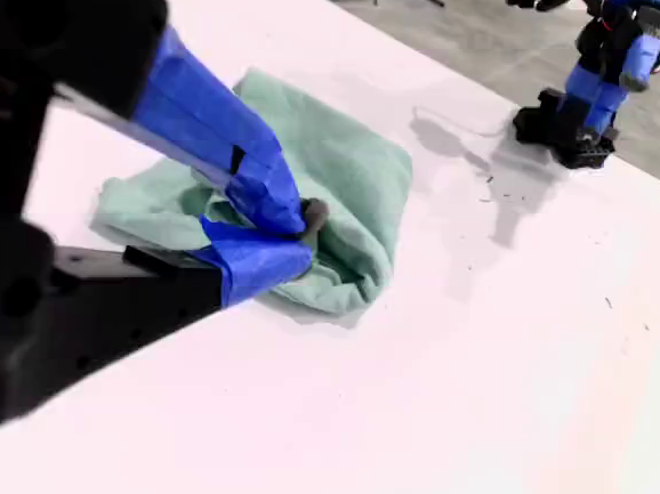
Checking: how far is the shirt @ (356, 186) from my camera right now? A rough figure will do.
8 inches
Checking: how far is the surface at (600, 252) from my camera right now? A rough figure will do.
7 inches
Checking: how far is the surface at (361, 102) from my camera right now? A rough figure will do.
9 inches
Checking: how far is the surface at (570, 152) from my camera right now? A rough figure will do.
8 inches
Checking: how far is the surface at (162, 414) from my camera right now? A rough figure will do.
6 inches
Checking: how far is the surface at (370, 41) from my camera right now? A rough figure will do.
11 inches
